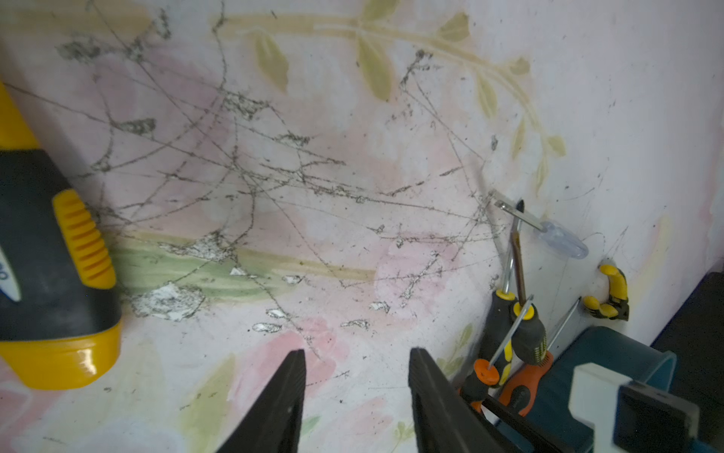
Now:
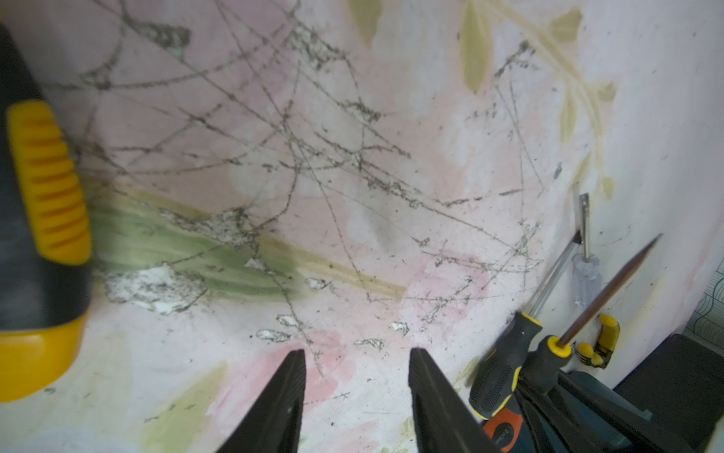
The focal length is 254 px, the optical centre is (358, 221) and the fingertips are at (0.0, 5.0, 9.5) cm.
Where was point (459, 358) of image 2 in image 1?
[451, 327]
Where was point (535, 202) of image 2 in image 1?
[480, 175]
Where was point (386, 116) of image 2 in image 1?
[314, 138]
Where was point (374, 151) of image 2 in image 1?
[312, 166]
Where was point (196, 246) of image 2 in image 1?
[190, 265]
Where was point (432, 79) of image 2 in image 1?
[345, 101]
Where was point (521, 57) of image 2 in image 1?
[420, 63]
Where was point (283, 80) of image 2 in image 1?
[226, 133]
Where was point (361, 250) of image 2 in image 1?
[323, 246]
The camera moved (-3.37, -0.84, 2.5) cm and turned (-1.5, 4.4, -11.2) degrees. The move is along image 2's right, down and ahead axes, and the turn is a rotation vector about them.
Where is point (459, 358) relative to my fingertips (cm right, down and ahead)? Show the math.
Same point in image 1: (451, 327)
Lens distortion: small
With the camera's turn undone = (451, 327) rotated by (1.5, -4.4, 11.2) degrees = (408, 331)
Disparity in x = 408 − 459 = -51 px
Pixels from centre = 408 − 358 = 50 px
Depth = (focal length × move right − pixels from centre × move ahead) / disparity = (254 × (-3.37) − 50 × 2.5) / (-51) = (-855.98 − 125) / (-51) = -980.98 / (-51) = 19.2 cm
Right of the camera ≈ 7.7 cm
Down from the camera ≈ 9.6 cm
Offset = (right, down, depth) − fingertips = (7.7, 9.6, 19.2) − (0.0, 5.0, 9.5) = (7.7, 4.6, 9.7) cm
Between the fingers? no
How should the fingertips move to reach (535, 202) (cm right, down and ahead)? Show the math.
Same point in image 1: (480, 175)
Lens distortion: small
With the camera's turn undone = (480, 175) rotated by (1.5, -4.4, 11.2) degrees = (464, 192)
Disparity in x = 464 − 535 = -71 px
Pixels from centre = 464 − 358 = 106 px
Depth = (focal length × move right − pixels from centre × move ahead) / disparity = (254 × (-3.37) − 106 × 2.5) / (-71) = (-855.98 − 265) / (-71) = -1120.98 / (-71) = 15.8 cm
Right of the camera = (x − centre x) × depth / focal length = (535 − 358) × 15.8 / 254 = 11.0 cm
Down from the camera = (y − centre y) × depth / focal length = (202 − 221) × 15.8 / 254 = -1.2 cm
Offset = (right, down, depth) − fingertips = (11.0, -1.2, 15.8) − (0.0, 5.0, 9.5) = (11.0, -6.2, 6.3) cm
Between the fingers? no
